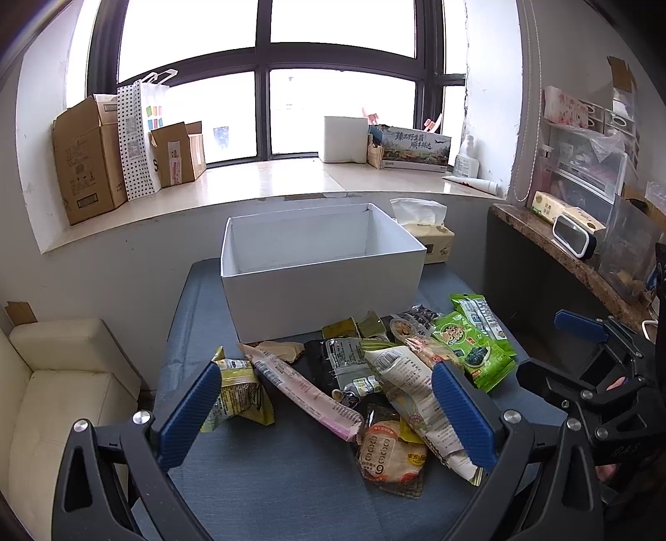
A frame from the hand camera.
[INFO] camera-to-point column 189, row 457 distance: 0.214 meters
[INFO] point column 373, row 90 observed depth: 0.865 meters
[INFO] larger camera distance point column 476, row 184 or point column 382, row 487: point column 476, row 184
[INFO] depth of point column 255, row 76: 0.716 meters
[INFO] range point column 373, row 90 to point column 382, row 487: 1.274 meters
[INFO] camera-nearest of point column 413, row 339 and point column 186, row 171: point column 413, row 339
